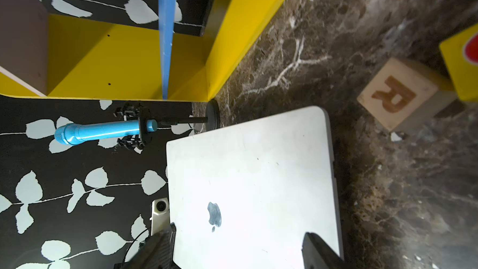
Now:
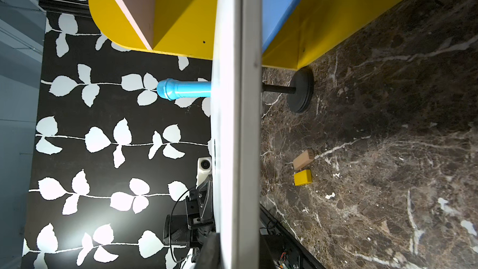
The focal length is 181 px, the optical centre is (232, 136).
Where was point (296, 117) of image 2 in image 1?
hidden
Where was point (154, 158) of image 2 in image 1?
[75, 211]
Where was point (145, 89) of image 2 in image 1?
hidden
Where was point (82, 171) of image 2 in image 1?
out of view
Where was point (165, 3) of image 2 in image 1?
[61, 50]
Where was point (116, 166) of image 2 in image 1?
[20, 231]
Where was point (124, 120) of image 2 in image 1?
[31, 173]
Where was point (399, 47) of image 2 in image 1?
[252, 83]
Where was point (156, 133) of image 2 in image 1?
[75, 181]
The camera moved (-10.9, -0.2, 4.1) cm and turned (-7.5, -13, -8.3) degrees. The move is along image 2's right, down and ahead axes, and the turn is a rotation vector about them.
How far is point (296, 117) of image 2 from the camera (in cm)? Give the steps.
Same point in image 1: hidden, so can't triangulate
Estimated depth ≈ 51.7 cm
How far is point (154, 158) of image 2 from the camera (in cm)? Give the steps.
Same point in image 1: (75, 211)
Lens distortion: small
Without the rotation = (75, 211) rotated by (7.5, 13, 8.3) degrees = (134, 159)
Disparity in x = 134 - 154 = -20 px
Pixels from centre = 134 - 232 = -98 px
Depth = (focal length · move right - pixels from centre · move ahead) / disparity = (181 · (-10.9) - (-98) · 4.1) / (-20) = (-1972.9 - (-401.8)) / (-20) = -1571.1 / (-20) = 78.6 cm
